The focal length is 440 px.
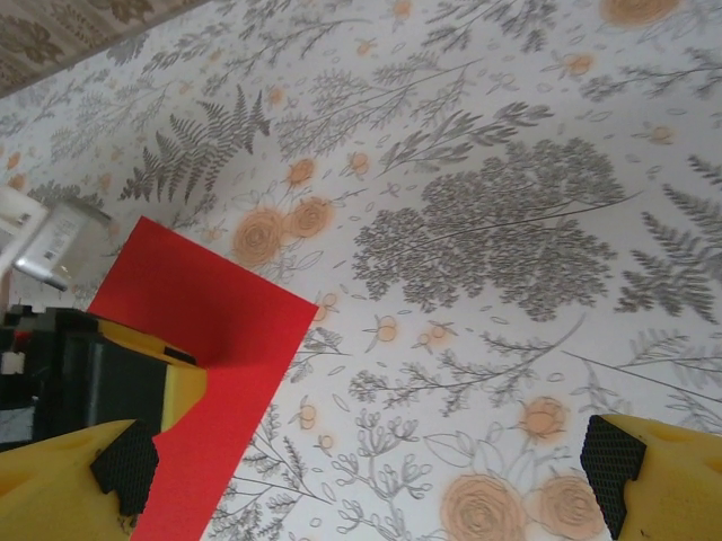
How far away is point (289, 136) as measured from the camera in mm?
333

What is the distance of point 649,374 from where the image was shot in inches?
7.95

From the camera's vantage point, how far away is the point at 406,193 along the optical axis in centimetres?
28.0

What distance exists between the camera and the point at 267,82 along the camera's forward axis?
36.0 centimetres

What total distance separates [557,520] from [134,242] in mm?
349

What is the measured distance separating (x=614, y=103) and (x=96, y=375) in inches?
12.02

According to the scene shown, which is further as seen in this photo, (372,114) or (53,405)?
(372,114)

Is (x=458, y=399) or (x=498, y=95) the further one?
(x=498, y=95)

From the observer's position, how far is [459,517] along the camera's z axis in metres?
0.213

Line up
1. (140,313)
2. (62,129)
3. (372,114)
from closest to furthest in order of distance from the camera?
(372,114)
(140,313)
(62,129)

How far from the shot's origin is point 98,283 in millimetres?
363

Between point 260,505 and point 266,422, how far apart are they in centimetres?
4.6

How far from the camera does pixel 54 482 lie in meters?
0.065

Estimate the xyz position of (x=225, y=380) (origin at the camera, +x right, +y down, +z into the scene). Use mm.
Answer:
(-91, 72, 287)

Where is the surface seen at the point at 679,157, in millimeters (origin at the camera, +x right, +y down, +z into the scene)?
(163, -59, 225)

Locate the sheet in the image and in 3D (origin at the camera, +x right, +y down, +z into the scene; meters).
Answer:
(220,327), at (-0.099, 0.039, 0.302)

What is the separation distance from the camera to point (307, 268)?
0.290 meters
